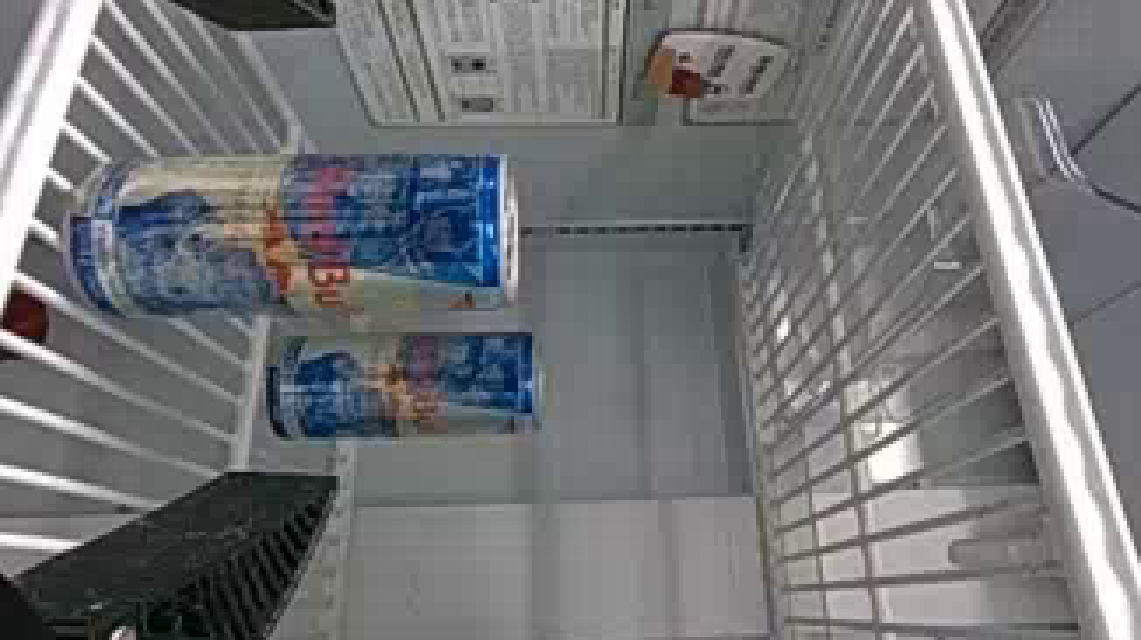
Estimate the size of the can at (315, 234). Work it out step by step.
Actual size: about 13.7 cm
Edges: (64, 234), (516, 234)
Size in the image = 516 - 64 = 452 px
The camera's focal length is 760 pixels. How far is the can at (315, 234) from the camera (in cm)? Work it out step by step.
Distance from the camera = focal length * actual size / size in the image = 760 * 13.7 / 452 = 23.0 cm
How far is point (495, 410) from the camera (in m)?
0.37
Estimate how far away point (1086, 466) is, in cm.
18.2
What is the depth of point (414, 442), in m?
0.53
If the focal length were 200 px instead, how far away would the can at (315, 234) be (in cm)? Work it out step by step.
Distance from the camera = focal length * actual size / size in the image = 200 * 13.7 / 452 = 6.1 cm
